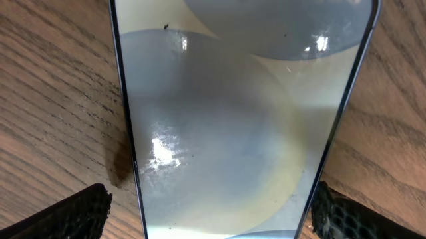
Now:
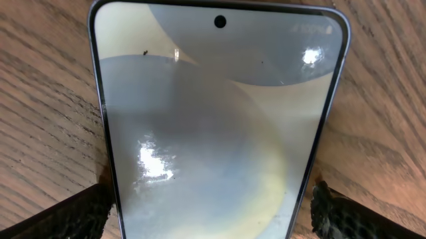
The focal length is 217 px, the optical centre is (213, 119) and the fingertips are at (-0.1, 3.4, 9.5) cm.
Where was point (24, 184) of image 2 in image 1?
[47, 162]
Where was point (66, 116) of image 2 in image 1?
[86, 95]
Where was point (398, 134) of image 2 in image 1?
[423, 113]
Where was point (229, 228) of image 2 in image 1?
[246, 206]
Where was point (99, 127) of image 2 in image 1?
[118, 105]
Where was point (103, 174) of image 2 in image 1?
[121, 153]
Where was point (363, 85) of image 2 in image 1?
[388, 60]
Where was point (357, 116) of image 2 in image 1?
[381, 94]
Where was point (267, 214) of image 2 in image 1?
[284, 193]
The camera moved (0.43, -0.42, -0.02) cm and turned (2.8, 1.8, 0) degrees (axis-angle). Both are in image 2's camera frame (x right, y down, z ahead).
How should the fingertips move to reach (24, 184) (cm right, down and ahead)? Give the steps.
In image 1: (47, 162)
Lens distortion: small
Corrected for the turn = (47, 162) rotated by (-2.8, -1.8, 0) degrees = (34, 174)
Disparity in x = 34 - 24 = 10 px
Pixels from centre = 34 - 213 = -179 px
Depth = (focal length * move right - pixels from centre * move ahead) / disparity = (217 * 0.43 - (-179) * (-0.02)) / 10 = (93.31 - 3.58) / 10 = 89.73 / 10 = 9.0 cm
Right of the camera = (x - centre x) * depth / focal length = (24 - 213) * 9.0 / 217 = -7.8 cm
Down from the camera = (y - centre y) * depth / focal length = (184 - 119) * 9.0 / 217 = 2.7 cm
Offset = (right, down, depth) - fingertips = (-7.8, 2.7, 9.0) - (-0.1, 3.4, 9.5) = (-7.7, -0.7, -0.5) cm
Between the fingers? no
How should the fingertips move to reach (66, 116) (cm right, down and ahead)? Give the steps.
In image 1: (86, 95)
Lens distortion: small
Corrected for the turn = (86, 95) rotated by (-2.8, -1.8, 0) degrees = (77, 105)
Disparity in x = 77 - 66 = 11 px
Pixels from centre = 77 - 213 = -136 px
Depth = (focal length * move right - pixels from centre * move ahead) / disparity = (217 * 0.43 - (-136) * (-0.02)) / 11 = (93.31 - 2.72) / 11 = 90.59 / 11 = 8.2 cm
Right of the camera = (x - centre x) * depth / focal length = (66 - 213) * 8.2 / 217 = -5.6 cm
Down from the camera = (y - centre y) * depth / focal length = (116 - 119) * 8.2 / 217 = -0.1 cm
Offset = (right, down, depth) - fingertips = (-5.6, -0.1, 8.2) - (-0.1, 3.4, 9.5) = (-5.5, -3.5, -1.3) cm
Between the fingers? no
